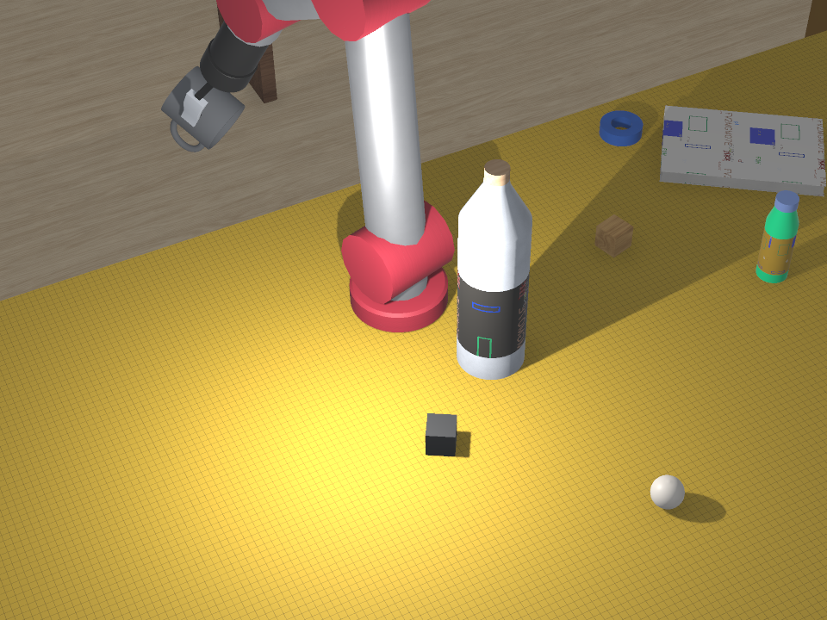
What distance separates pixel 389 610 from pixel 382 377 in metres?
0.353

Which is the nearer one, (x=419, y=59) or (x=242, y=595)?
(x=242, y=595)

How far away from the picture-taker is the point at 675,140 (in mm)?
2208

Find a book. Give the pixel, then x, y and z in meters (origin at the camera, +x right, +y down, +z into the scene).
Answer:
[743,151], at (0.485, -0.234, 2.189)

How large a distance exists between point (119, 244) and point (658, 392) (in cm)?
164.5

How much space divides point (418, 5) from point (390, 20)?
41mm

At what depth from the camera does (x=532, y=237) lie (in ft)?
6.849

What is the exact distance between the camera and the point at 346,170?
337.5 cm

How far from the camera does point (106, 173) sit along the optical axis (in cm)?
337.5

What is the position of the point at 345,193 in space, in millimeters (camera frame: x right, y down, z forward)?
(-100, -170, 2161)

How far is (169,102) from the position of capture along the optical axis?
83.45 inches

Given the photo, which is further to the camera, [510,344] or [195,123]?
[195,123]

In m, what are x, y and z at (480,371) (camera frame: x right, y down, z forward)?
(0.085, 0.078, 1.886)

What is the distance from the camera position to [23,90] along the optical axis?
11.829 feet

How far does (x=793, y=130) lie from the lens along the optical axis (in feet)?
7.293

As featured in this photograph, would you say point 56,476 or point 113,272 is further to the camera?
point 113,272

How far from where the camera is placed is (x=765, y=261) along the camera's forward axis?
1.997 metres

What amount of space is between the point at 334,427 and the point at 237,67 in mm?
526
